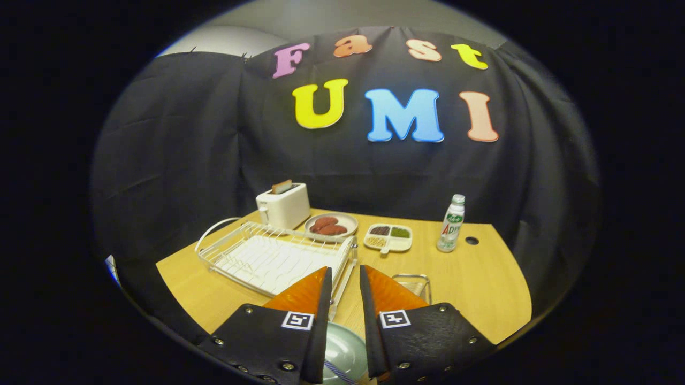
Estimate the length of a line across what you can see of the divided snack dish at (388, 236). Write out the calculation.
Physical size: about 15.7 cm
Edge pixels: (364, 237), (412, 241)
Apparent size = sqrt((412 - 364)^2 + (241 - 237)^2) = 48 px
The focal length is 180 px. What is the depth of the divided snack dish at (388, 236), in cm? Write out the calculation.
Depth = focal length * physical size / apparent size = 180 * 15.7 / 48 = 58.9 cm
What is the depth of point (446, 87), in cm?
54.2
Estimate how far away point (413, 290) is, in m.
0.328
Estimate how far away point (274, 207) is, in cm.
55.1
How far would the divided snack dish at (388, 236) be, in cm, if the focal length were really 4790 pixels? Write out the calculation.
Depth = focal length * physical size / apparent size = 4790 * 15.7 / 48 = 1566.7 cm
